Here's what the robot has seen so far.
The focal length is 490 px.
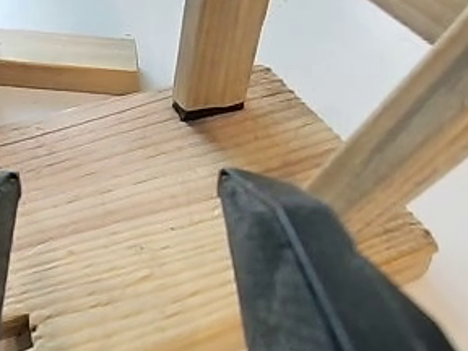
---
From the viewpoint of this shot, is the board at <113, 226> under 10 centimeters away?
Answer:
no
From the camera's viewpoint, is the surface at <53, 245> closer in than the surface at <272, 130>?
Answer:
yes
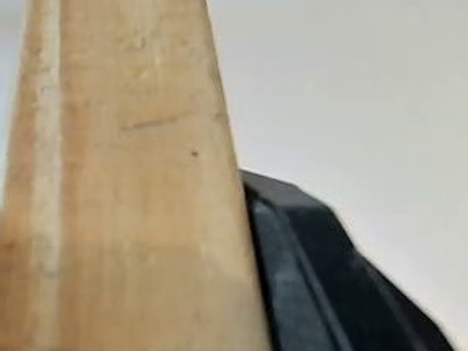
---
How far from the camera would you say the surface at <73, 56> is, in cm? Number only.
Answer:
9.2
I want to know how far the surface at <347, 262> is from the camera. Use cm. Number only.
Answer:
6.7
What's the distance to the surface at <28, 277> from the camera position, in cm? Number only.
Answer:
6.8
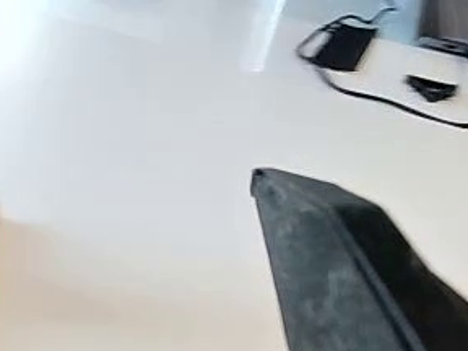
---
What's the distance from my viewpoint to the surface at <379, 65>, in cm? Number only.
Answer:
50.2
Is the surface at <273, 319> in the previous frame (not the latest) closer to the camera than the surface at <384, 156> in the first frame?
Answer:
yes
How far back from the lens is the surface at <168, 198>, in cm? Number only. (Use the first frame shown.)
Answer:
21.0
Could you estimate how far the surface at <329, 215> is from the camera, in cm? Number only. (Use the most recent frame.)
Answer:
7.7
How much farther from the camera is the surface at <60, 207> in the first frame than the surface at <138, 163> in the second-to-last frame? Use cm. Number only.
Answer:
11.8
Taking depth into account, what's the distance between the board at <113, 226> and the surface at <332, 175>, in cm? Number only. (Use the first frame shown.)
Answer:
8.7
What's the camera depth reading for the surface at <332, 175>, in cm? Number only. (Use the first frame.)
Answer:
17.2
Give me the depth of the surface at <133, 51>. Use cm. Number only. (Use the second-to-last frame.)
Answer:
9.6
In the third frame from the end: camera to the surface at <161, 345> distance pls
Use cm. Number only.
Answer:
16.8
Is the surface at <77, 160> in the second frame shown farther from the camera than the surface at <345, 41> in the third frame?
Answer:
no
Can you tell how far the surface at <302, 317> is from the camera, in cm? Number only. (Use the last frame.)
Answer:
8.3
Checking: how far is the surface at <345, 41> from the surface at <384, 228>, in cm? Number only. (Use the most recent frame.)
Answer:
49.8
